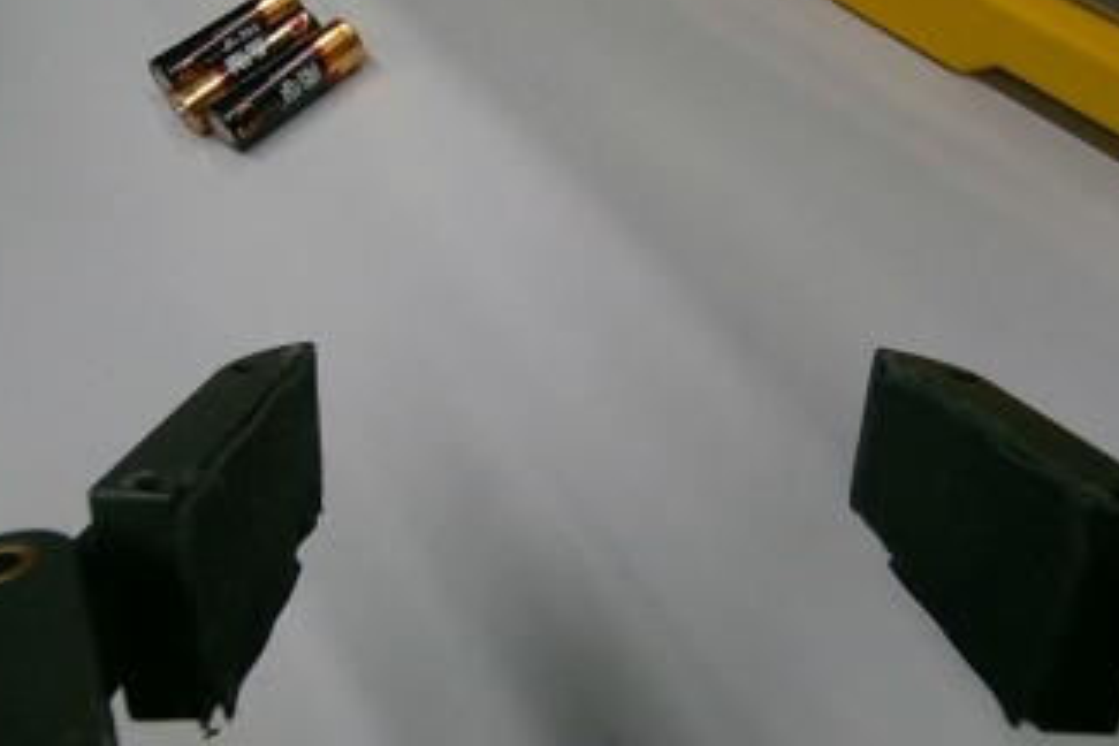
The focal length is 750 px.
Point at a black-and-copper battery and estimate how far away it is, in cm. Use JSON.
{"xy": [284, 88], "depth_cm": 21.3}
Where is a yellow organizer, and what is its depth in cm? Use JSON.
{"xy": [965, 8], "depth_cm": 20.8}
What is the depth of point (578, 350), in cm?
17.2
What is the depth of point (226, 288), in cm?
18.7
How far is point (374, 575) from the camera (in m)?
0.147
